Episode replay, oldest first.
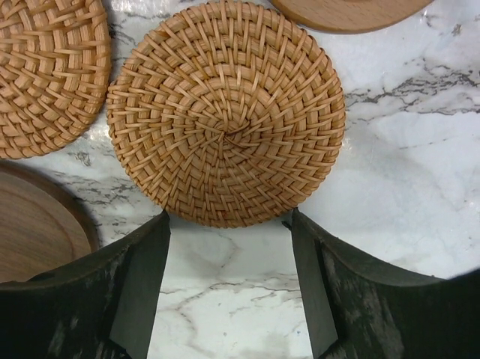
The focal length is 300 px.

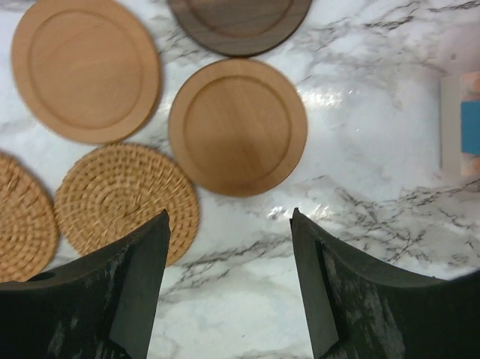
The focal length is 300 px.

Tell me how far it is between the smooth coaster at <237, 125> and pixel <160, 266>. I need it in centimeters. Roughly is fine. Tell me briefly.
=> roughly 10cm
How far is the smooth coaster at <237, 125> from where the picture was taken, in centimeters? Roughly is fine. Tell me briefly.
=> Maybe 19cm.
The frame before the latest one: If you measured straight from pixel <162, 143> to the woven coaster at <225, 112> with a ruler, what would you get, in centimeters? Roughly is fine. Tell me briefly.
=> Roughly 3cm in a straight line.
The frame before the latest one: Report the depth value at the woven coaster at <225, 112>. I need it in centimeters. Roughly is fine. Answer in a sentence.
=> It's roughly 12cm from the lens.
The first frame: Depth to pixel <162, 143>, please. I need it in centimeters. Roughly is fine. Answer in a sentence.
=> I'd say 13cm.
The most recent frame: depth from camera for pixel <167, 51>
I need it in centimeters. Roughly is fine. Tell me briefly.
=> Maybe 18cm.
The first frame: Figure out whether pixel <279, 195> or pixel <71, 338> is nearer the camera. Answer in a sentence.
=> Pretty sure it's pixel <71, 338>.
